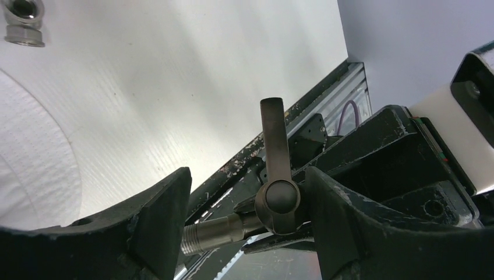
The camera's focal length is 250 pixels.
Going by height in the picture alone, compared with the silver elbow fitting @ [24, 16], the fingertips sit lower.
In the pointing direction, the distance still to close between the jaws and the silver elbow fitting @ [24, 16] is 0.12 meters.
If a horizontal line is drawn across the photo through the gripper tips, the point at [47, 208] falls below it.
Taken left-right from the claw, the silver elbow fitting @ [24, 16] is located 0.18 meters to the left.
